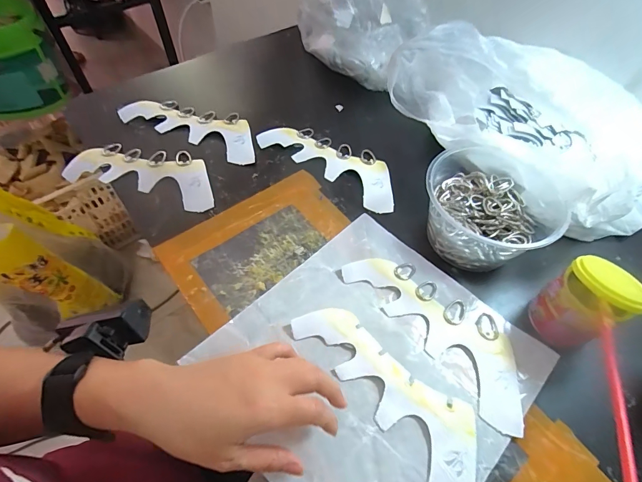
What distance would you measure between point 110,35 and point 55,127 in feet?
3.364

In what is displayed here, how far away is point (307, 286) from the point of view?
40.8 cm

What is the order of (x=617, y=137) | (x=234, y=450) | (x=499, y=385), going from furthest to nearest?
1. (x=617, y=137)
2. (x=499, y=385)
3. (x=234, y=450)

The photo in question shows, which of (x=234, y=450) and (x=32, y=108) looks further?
(x=32, y=108)

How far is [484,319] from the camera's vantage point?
0.395 meters

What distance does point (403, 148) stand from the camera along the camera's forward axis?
0.565 metres

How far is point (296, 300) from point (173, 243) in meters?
0.166

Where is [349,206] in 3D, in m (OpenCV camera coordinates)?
(0.037, -0.045, 0.486)

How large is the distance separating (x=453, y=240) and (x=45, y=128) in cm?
167.4

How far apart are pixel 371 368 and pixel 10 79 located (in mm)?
1390

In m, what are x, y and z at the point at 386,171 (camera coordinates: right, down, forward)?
(0.092, -0.098, 0.520)

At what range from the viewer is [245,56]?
70.5 cm

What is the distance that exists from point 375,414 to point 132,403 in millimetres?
202

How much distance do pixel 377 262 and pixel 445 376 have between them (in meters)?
0.138

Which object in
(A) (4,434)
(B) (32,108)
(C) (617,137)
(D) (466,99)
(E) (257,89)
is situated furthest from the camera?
(B) (32,108)

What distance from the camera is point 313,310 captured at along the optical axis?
39.4 cm

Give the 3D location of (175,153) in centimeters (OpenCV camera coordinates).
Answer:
(-20.9, -12.5, 53.0)

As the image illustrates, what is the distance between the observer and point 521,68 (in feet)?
1.415

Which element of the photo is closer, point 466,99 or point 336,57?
point 466,99

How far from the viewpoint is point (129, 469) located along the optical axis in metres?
0.374

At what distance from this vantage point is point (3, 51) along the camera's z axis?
3.467 feet

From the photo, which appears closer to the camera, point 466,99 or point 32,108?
point 466,99

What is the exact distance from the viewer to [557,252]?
17.99 inches
